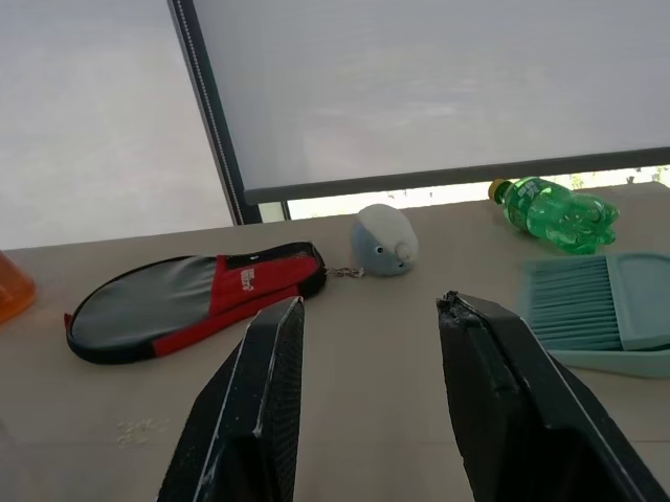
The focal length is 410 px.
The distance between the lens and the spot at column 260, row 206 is 822 mm.
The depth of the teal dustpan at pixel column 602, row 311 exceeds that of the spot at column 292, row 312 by 222 mm.
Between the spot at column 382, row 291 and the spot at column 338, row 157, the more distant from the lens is the spot at column 338, row 157.
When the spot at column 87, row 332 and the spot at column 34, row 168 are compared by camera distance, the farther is the spot at column 34, row 168.
